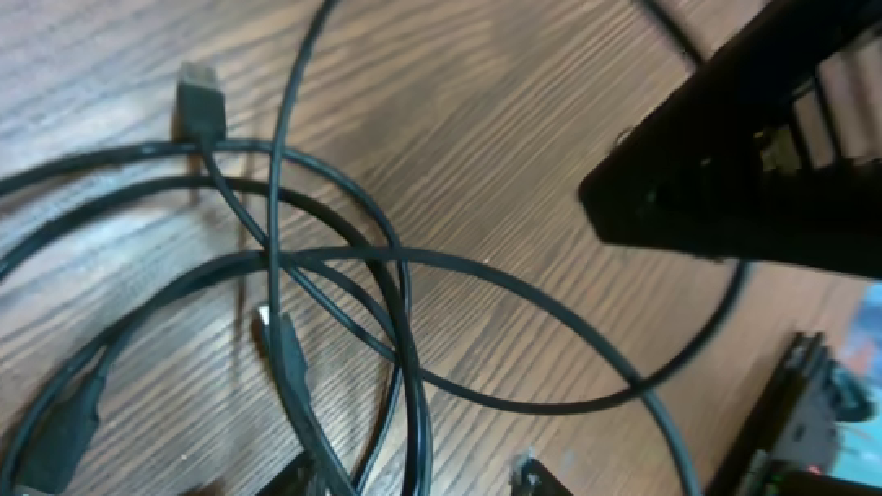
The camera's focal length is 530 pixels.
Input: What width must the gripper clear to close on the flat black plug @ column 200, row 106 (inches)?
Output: 0.6 in.
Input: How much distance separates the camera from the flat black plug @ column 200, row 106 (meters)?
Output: 0.184 m.
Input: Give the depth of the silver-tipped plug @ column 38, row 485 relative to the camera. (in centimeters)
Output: 16.3 cm.
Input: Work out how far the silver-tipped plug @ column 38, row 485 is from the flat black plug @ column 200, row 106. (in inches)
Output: 5.3 in.
